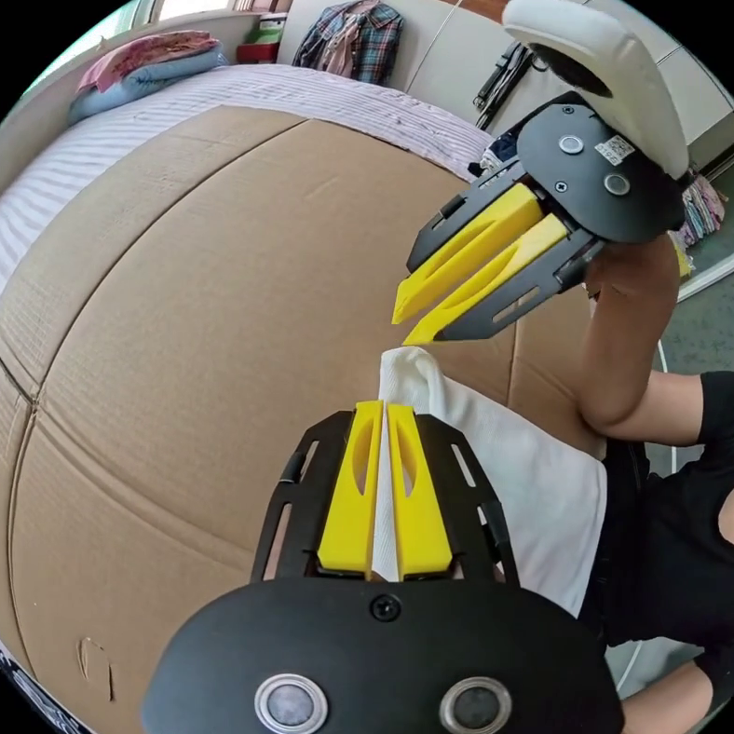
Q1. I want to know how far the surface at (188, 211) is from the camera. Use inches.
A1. Estimated at 14.0 in.

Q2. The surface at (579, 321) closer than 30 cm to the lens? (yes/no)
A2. no

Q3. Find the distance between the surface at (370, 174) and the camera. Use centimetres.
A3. 50.7 cm from the camera.

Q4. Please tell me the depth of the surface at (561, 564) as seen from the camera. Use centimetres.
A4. 26.8 cm.

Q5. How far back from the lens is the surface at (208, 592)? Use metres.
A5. Its depth is about 0.190 m.

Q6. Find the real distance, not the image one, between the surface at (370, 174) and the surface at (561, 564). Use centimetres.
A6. Roughly 83.5 cm.

